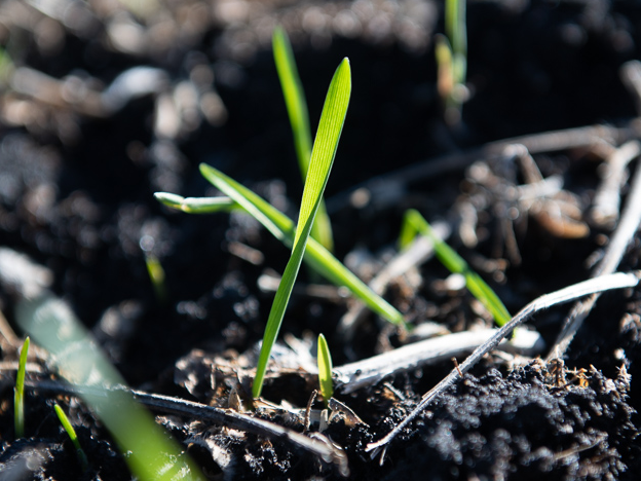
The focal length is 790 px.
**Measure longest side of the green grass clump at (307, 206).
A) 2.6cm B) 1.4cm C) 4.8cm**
C

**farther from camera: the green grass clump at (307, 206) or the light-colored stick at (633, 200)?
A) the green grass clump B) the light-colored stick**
B

